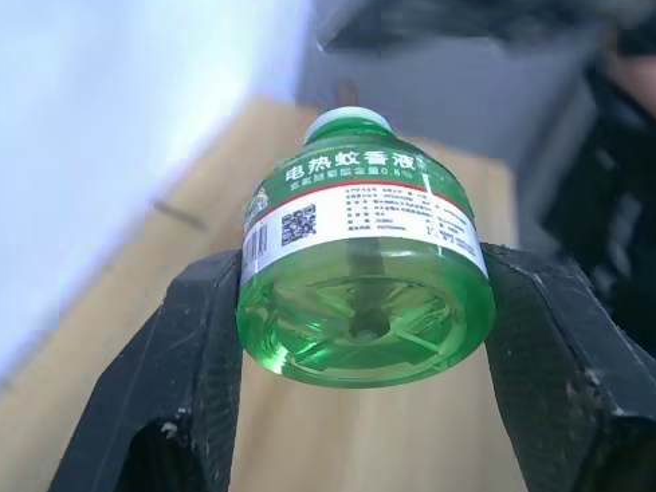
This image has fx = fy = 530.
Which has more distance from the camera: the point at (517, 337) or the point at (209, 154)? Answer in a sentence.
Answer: In terms of distance to the camera, between the point at (209, 154) and the point at (517, 337) the larger belongs to the point at (209, 154).
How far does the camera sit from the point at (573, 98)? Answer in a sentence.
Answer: The point at (573, 98) sits 82.8 cm from the camera.
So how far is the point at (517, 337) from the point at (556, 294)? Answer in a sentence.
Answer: From the point at (517, 337) to the point at (556, 294) it is 1.0 cm.
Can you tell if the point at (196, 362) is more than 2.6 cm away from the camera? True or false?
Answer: true
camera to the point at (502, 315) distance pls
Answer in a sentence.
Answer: In camera coordinates, the point at (502, 315) has a depth of 8.5 cm.
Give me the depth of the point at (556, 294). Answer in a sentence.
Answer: Measured from the camera, the point at (556, 294) is 7.3 cm away.
